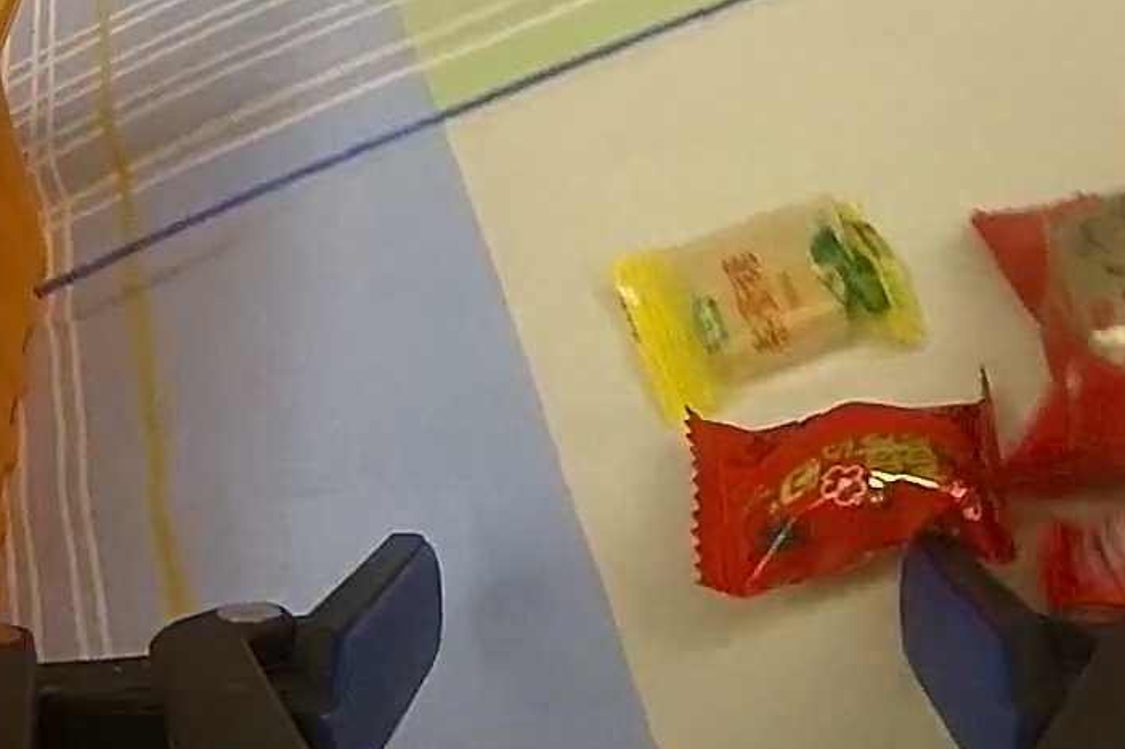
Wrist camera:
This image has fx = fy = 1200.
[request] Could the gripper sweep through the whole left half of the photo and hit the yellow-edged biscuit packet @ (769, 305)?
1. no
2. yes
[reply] 1
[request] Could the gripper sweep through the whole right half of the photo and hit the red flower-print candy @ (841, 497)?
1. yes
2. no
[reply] 1
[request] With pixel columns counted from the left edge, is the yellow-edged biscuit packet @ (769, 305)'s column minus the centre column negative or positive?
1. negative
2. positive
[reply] 2
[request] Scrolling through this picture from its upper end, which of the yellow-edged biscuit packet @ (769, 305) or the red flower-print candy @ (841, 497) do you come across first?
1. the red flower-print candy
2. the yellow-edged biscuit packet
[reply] 2
